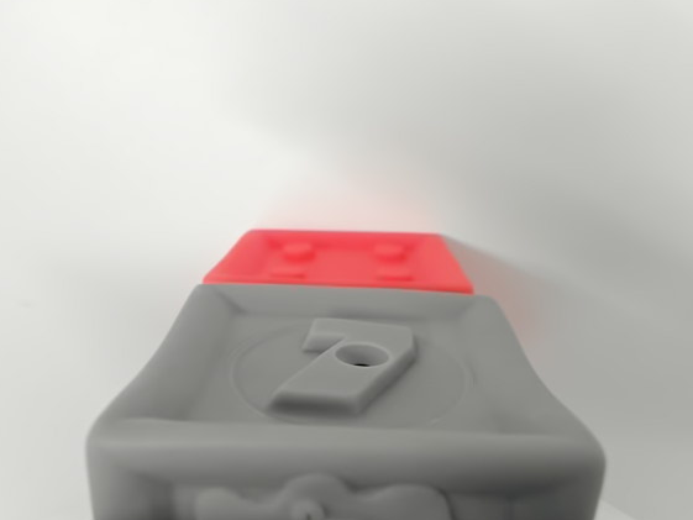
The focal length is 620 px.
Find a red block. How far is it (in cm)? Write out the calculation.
Pixel: (290, 257)
Edge pixels: (226, 255), (457, 263)
Size in pixels = sqrt((457 - 226)**2 + (263 - 255)**2) = 231 px
Real size ~ 5.4 cm
Distance = focal length * real size / size in pixels = 620 * 5.4 / 231 = 14.5 cm
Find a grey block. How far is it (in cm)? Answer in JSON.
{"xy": [313, 436], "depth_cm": 6.9}
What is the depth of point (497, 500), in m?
0.072
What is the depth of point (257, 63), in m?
0.160
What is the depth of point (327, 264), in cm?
14.5
